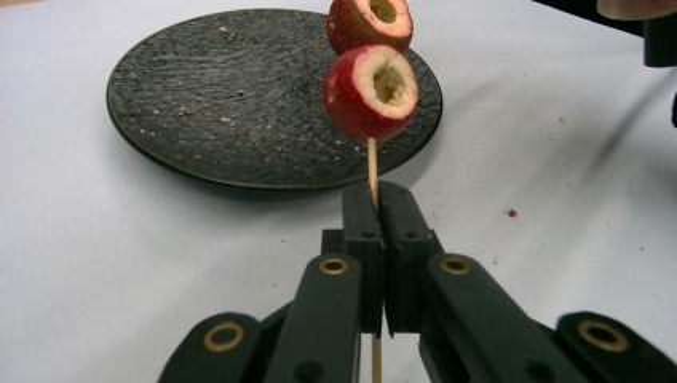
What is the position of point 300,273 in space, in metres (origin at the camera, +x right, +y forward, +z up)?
(-0.017, 0.159, -0.038)

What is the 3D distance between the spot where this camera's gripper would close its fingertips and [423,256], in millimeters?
39

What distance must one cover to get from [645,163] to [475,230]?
15.3cm

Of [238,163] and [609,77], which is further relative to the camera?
[609,77]

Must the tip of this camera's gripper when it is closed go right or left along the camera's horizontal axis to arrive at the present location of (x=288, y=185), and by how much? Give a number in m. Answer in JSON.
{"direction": "left", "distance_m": 0.033}

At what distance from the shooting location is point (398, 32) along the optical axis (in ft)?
0.33

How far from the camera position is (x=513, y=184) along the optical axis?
0.696ft

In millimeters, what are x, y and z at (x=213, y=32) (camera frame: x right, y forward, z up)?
(-97, 266, 123)

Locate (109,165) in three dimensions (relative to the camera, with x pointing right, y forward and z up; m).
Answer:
(-0.128, 0.191, 0.015)

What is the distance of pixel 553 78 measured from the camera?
1.009 ft

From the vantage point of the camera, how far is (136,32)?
292 mm

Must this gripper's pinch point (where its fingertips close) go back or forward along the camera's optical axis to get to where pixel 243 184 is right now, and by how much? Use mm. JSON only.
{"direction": "forward", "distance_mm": 47}

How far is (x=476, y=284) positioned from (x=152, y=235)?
15.1cm

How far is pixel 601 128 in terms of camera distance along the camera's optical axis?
261 millimetres

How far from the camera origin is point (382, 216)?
0.309 ft

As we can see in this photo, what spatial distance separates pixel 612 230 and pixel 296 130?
0.19 meters

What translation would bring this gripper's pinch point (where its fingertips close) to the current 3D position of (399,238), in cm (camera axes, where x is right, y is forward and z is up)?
(0.4, -3.7, -0.3)

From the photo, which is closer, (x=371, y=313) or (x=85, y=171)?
(x=371, y=313)

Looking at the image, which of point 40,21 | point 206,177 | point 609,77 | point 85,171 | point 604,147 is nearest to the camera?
point 206,177

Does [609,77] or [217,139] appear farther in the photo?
[609,77]

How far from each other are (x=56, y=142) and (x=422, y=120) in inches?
8.48

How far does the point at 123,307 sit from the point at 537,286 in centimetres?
18.5

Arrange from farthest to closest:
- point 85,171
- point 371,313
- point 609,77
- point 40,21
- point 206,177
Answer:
point 609,77
point 40,21
point 85,171
point 206,177
point 371,313

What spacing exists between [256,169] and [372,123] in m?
0.10

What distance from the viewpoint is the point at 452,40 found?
13.55 inches

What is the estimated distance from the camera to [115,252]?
0.16m

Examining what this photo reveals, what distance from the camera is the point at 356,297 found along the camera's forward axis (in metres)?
0.06
